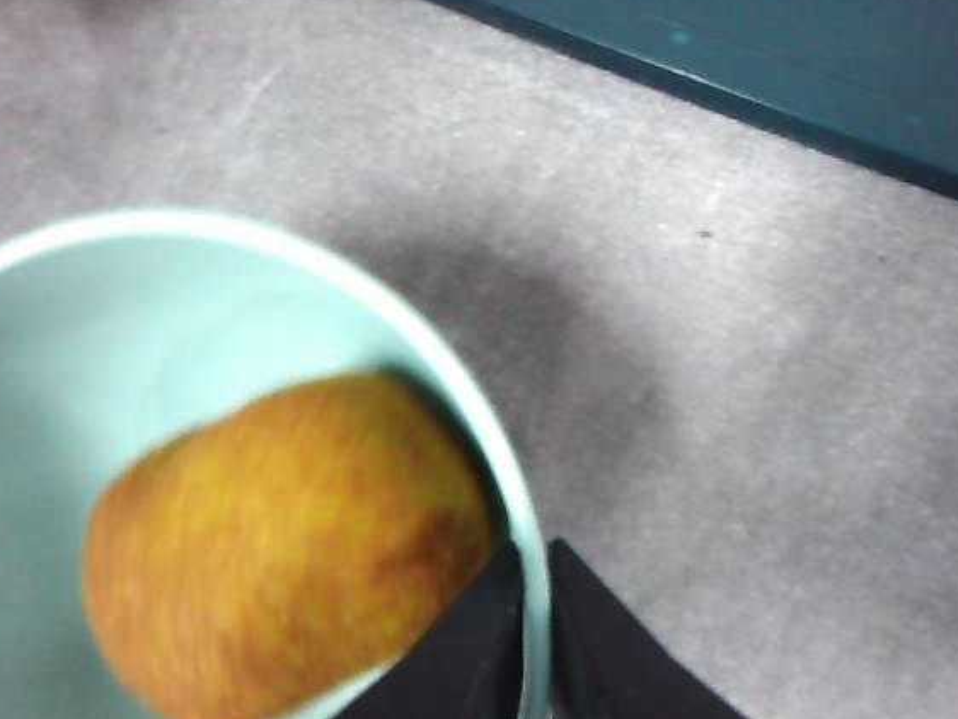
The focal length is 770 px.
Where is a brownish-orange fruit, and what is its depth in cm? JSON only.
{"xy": [277, 551], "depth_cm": 10.7}
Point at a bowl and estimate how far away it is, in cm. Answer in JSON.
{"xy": [130, 326], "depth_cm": 15.0}
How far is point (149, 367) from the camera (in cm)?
15.9
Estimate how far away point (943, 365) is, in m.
0.147
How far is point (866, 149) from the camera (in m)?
0.150
